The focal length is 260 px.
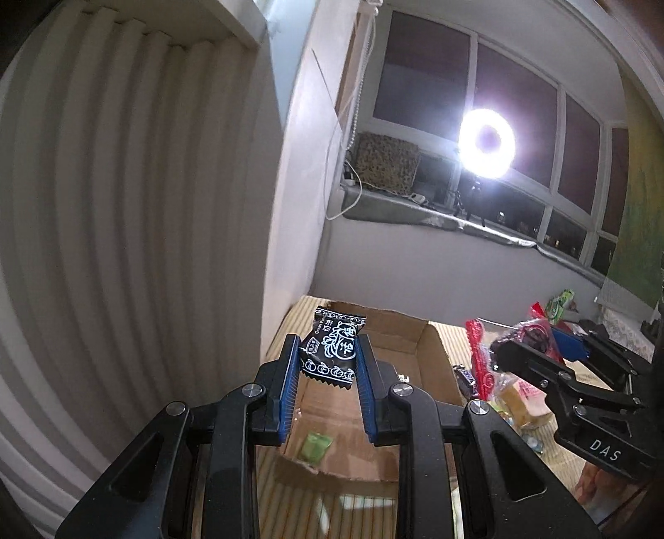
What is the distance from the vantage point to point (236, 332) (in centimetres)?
25.9

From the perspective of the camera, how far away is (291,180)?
269mm

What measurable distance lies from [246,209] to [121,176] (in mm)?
127

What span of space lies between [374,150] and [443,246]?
81.8 cm

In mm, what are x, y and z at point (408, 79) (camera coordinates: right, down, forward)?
(514, -1235, 1198)

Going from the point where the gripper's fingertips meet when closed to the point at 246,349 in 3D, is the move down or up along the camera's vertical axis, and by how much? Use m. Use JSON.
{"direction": "down", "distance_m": 0.047}

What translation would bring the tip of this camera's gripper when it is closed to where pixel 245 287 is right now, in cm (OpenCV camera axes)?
(-7.8, -2.3, 10.6)

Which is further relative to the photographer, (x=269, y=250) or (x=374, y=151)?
(x=374, y=151)

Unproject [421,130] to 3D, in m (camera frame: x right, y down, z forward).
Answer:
(0.579, -0.892, 1.307)

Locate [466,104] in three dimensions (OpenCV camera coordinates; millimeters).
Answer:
(898, -1106, 1193)

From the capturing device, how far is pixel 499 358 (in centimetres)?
12.3

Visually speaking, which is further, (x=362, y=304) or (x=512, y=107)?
(x=512, y=107)

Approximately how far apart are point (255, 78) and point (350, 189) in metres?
0.676

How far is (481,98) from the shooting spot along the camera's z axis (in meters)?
1.163

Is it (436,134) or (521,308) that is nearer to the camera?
(521,308)

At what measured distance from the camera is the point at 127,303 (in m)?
0.203

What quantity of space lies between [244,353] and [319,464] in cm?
14.6

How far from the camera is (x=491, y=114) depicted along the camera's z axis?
0.675m

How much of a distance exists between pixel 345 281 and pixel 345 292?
0.043 meters

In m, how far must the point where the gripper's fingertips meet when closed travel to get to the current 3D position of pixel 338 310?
0.240

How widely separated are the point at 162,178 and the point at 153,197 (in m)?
0.022

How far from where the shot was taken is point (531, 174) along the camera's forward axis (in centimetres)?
129.6

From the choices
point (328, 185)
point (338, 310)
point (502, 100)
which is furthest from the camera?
point (502, 100)

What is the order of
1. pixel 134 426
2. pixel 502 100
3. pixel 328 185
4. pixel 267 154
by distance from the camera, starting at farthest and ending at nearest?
pixel 502 100 > pixel 328 185 > pixel 134 426 > pixel 267 154

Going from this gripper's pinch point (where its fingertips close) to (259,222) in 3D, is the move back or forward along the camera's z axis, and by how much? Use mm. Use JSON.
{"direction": "forward", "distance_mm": 79}

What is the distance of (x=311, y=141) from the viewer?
32.3cm

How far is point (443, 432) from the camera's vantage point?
0.205ft
